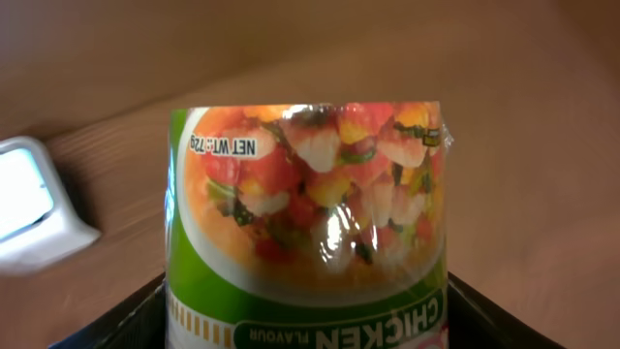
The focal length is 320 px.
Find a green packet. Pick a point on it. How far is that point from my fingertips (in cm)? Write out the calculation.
Where the fingertips would meet: at (306, 288), depth ≈ 9.5 cm
Green packet: at (306, 232), depth ≈ 6.0 cm
Forward = object depth − fingertip depth = 6.0 − 9.5 = -3.5 cm
Right of the fingertips ≈ 0.0 cm
Down from the fingertips ≈ -2.4 cm
Straight-line distance = √(forward² + right² + down²) = √((-3.5)² + 0.0² + (-2.4)²) = 4.2 cm
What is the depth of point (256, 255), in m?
0.060
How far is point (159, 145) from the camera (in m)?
0.435
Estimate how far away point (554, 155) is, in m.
0.450
